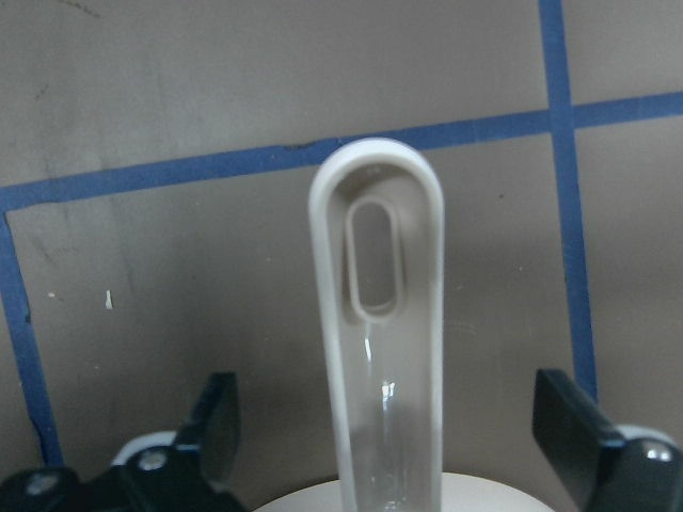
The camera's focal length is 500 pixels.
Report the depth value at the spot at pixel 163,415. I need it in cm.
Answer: The spot at pixel 163,415 appears at a camera distance of 21.5 centimetres.
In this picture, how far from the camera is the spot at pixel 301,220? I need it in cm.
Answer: Along the camera's viewing axis, the spot at pixel 301,220 is 20.9 centimetres out.
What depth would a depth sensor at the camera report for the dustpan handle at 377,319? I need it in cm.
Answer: The camera sees the dustpan handle at 377,319 at a depth of 21.4 centimetres.
